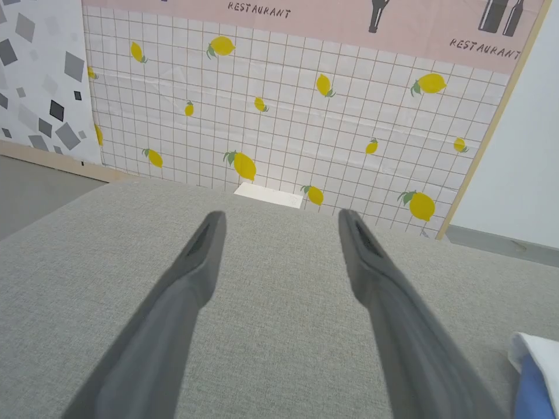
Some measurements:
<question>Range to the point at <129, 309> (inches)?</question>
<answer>approx. 10in</answer>
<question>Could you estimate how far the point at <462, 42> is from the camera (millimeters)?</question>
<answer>approx. 709mm</answer>
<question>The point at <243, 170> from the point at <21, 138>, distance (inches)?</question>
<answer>approx. 39in</answer>
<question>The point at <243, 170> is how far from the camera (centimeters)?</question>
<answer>approx. 99cm</answer>
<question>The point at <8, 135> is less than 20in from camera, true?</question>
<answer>no</answer>
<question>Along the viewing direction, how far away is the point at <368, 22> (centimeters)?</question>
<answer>approx. 73cm</answer>
